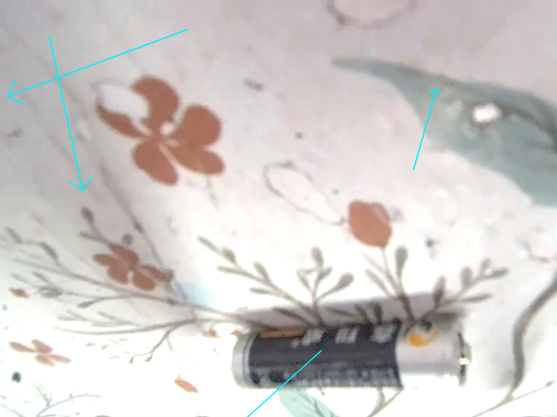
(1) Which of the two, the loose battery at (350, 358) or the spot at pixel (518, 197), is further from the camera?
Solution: The loose battery at (350, 358) is further.
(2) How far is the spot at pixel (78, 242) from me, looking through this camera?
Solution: 0.095 metres, roughly.
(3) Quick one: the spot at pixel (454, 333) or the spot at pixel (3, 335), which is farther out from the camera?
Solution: The spot at pixel (3, 335) is further.
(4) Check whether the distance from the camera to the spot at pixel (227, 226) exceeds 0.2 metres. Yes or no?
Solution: no
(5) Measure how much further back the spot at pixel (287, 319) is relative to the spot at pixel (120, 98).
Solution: 0.033 metres more distance.
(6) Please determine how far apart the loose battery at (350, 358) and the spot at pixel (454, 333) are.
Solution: It comes to 0.018 metres.
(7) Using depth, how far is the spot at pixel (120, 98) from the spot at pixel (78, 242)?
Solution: Just about 0.037 metres.
